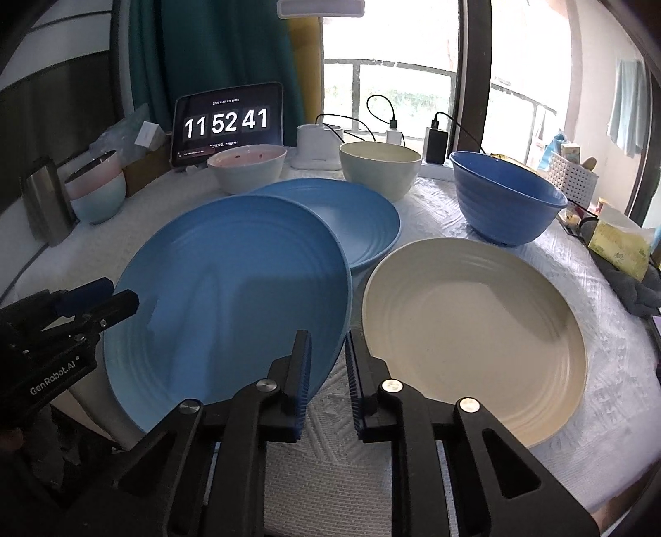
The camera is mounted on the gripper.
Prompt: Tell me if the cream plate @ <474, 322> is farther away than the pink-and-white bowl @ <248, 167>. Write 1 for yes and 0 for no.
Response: 0

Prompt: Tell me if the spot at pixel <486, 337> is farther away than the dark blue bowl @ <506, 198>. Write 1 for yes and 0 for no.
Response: 0

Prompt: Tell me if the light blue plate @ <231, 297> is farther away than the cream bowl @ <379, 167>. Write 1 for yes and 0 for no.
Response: 0

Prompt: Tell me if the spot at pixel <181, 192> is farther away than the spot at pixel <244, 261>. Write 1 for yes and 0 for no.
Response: 1

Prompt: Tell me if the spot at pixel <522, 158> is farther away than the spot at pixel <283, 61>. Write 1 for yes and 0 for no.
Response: 1

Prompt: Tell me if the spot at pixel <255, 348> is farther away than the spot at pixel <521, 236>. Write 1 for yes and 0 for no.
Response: 0

